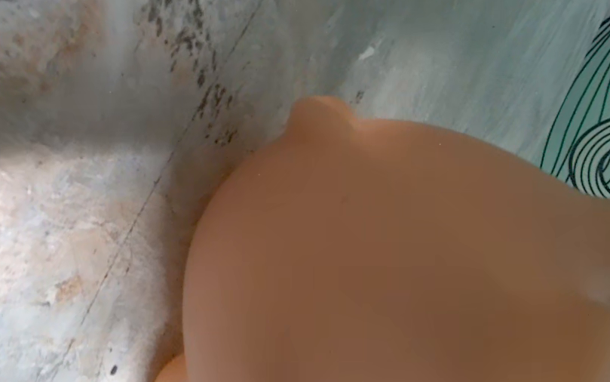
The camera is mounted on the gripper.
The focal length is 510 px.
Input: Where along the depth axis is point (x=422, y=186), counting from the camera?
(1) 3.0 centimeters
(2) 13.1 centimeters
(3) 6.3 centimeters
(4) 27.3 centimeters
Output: 2
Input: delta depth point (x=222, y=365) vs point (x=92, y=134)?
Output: 2.4 centimeters.
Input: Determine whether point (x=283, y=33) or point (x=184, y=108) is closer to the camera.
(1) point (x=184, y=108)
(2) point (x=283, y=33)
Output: 1
